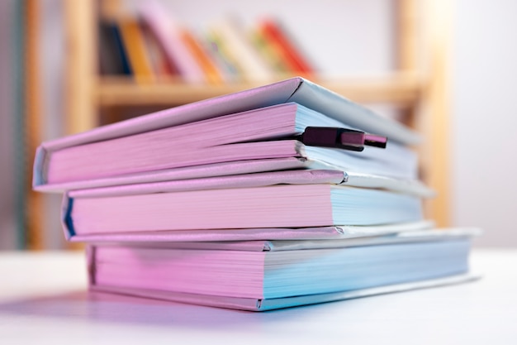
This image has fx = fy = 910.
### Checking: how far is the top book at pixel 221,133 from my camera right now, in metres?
It's roughly 0.456m from the lens.

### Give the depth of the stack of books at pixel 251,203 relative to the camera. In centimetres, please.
45.4cm from the camera.

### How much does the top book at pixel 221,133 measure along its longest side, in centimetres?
That's around 19.4cm.

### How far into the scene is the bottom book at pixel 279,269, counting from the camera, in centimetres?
About 44.4cm from the camera.

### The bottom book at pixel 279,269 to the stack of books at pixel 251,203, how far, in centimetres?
Looks like 3.6cm.

